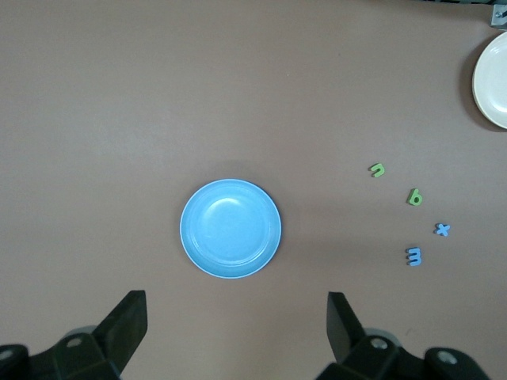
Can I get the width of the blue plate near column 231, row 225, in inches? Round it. 8 in.
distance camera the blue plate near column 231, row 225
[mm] 625 mm.
